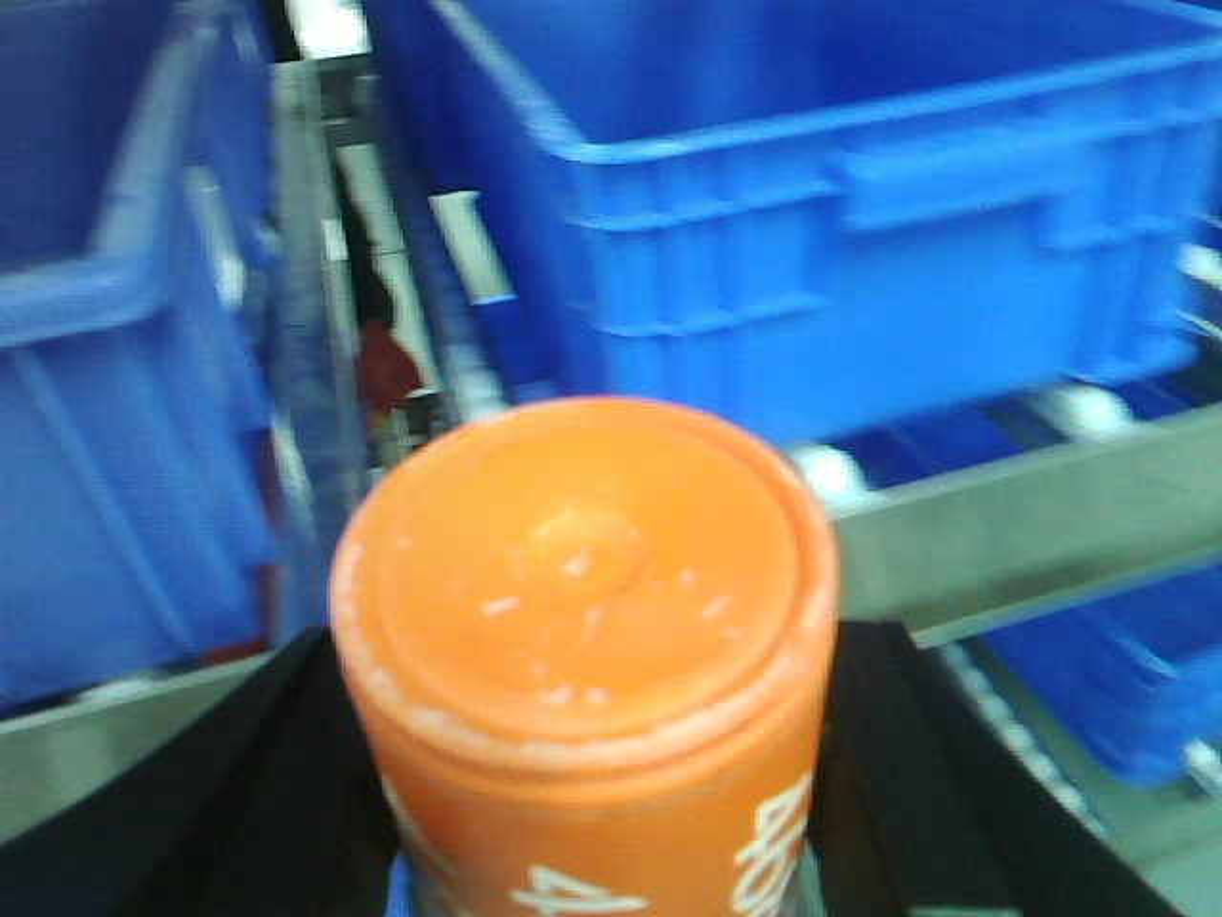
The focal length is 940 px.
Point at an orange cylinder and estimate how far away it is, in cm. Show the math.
Location: (585, 574)
Edges: (338, 657), (833, 657)
Span in pixels = 833 - 338 = 495 px
Real span ≈ 4.4 cm
Depth = focal length * real span / span in pixels = 940 * 4.4 / 495 = 8.4 cm
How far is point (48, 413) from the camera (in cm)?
29.3
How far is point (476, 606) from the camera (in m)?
0.084
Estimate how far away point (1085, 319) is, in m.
0.438
